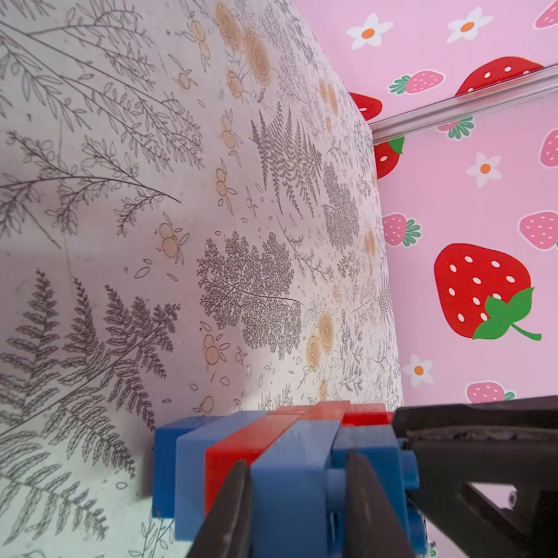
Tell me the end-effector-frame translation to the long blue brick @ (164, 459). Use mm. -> Move 58 mm to the left, 44 mm down and 36 mm forward.
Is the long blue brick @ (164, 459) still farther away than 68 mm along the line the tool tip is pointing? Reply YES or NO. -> NO
